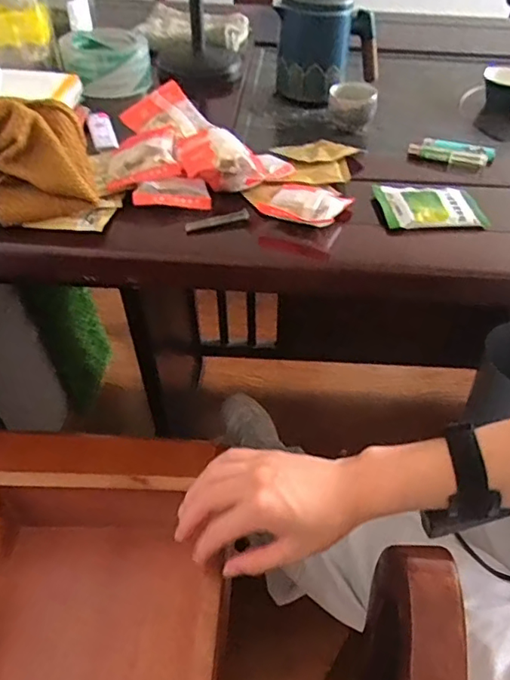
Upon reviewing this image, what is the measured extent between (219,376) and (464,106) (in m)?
0.81

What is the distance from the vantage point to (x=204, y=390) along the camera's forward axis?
1323mm

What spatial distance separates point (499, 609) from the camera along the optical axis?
1.340ft

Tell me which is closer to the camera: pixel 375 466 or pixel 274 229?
pixel 375 466

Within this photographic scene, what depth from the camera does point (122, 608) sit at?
449 millimetres

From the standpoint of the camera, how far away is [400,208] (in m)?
0.50

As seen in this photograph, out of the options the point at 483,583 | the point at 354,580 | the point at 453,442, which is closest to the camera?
the point at 453,442

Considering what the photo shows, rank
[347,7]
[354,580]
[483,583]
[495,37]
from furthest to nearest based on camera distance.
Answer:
[495,37]
[347,7]
[354,580]
[483,583]

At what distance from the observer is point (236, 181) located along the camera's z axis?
51.9 centimetres

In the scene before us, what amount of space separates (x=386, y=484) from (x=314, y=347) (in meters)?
0.90

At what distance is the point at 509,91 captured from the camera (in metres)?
0.70

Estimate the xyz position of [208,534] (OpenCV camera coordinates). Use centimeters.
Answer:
(-3.3, 14.4, 38.2)

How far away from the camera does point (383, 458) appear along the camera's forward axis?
0.39 m

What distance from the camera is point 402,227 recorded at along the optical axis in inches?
19.21

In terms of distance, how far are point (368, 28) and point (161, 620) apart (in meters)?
0.69

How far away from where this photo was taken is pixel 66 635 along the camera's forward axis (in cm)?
42.8

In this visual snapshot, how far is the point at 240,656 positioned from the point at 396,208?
745 mm

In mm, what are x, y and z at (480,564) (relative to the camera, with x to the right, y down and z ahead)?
(213, 213, 476)

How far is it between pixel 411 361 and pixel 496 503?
3.012 ft

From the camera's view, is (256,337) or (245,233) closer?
(245,233)

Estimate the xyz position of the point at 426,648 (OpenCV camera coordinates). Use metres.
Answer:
(0.097, 0.175, 0.282)

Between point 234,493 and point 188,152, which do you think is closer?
point 234,493

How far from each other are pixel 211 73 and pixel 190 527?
0.59m
